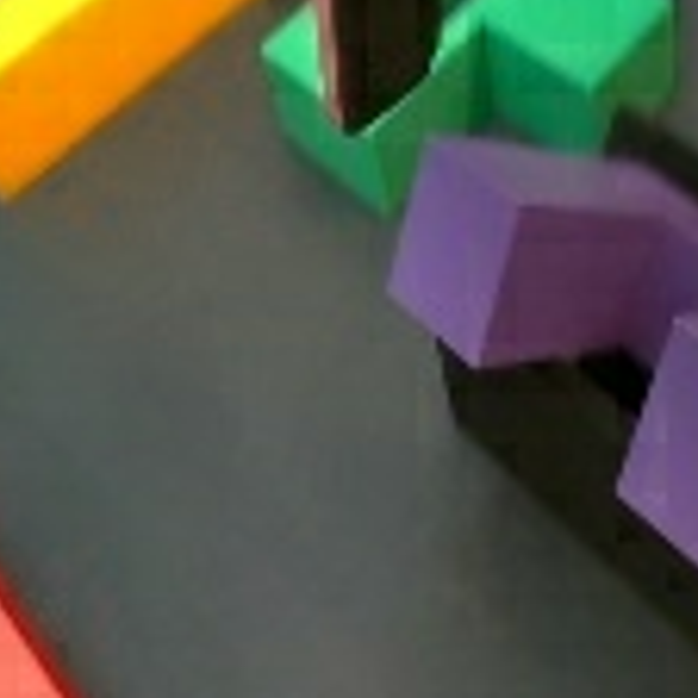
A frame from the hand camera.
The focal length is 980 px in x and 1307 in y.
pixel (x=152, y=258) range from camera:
371 mm
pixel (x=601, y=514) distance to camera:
251 mm
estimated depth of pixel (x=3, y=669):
230 mm
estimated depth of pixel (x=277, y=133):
390 mm
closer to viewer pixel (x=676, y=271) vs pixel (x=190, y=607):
pixel (x=676, y=271)
